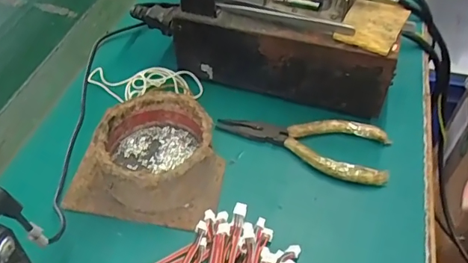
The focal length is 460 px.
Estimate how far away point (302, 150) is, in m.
0.353
